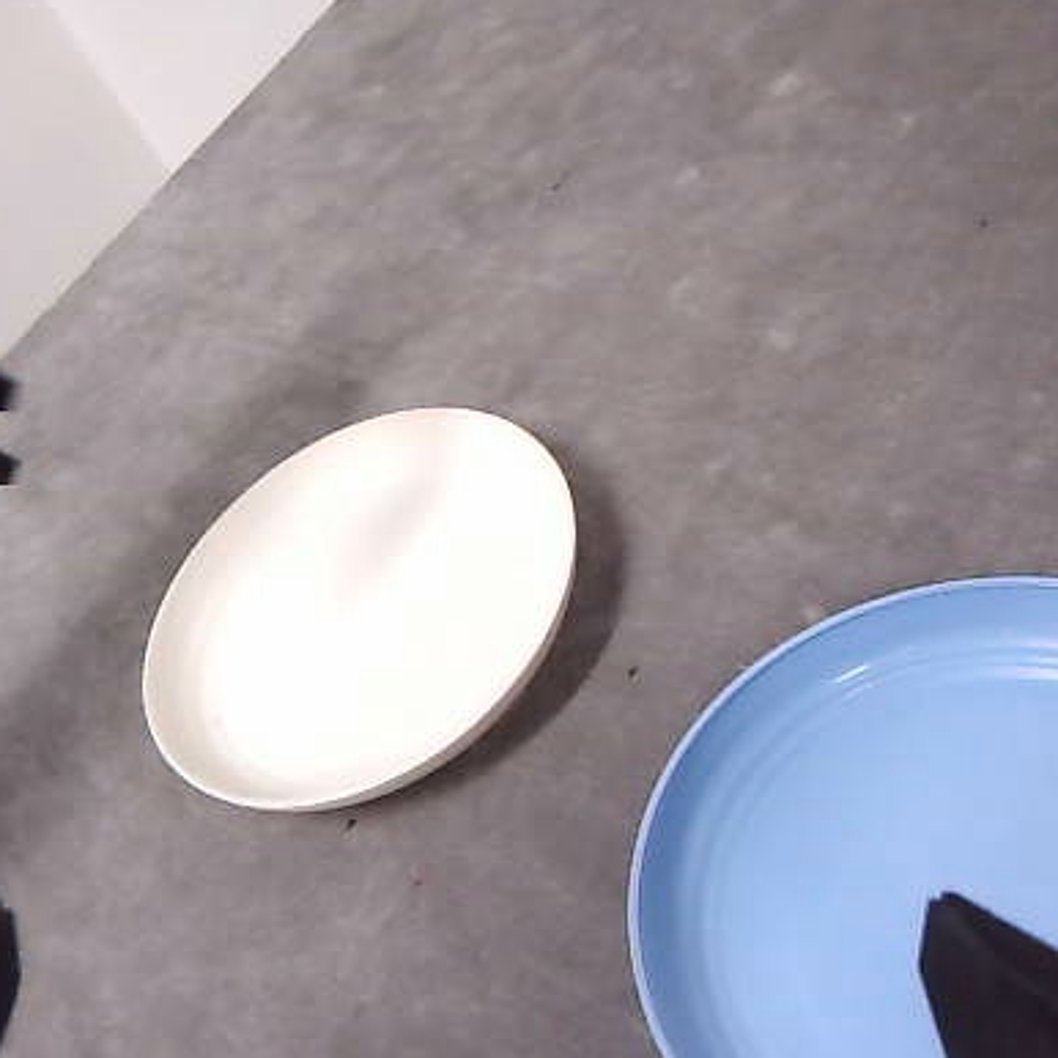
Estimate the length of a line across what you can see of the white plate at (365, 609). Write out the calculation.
Physical span ≈ 19.5 cm
Edges: (191, 783), (536, 438)
Span in the image = sqrt((536 - 191)^2 + (783 - 438)^2) = 488 px
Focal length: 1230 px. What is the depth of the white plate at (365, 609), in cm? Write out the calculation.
Depth = focal length * physical span / span in the image = 1230 * 19.5 / 488 = 49.1 cm
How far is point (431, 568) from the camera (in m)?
0.517
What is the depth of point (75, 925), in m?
0.499
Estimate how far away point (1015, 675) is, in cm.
37.8
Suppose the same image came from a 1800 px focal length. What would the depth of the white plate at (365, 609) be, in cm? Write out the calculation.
Depth = focal length * physical span / span in the image = 1800 * 19.5 / 488 = 71.9 cm
